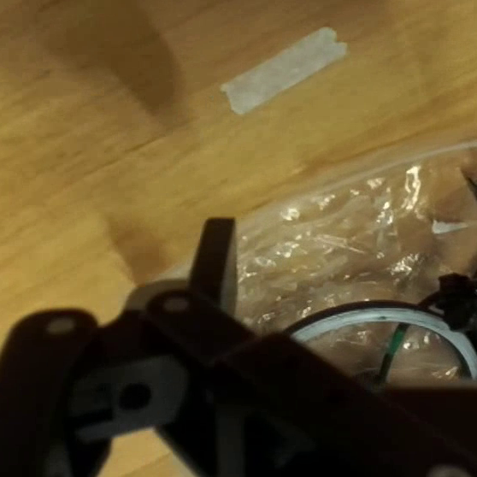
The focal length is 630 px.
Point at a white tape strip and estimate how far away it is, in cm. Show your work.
Pixel: (285, 71)
Edges: (229, 102), (338, 39)
Apparent span = sqrt((338 - 229)^2 + (102 - 39)^2) = 126 px
Physical span: about 4.0 cm
Depth = focal length * physical span / apparent span = 630 * 4.0 / 126 = 20.0 cm
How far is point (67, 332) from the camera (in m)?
0.10
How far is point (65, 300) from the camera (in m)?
0.23
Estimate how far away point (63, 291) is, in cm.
22.5
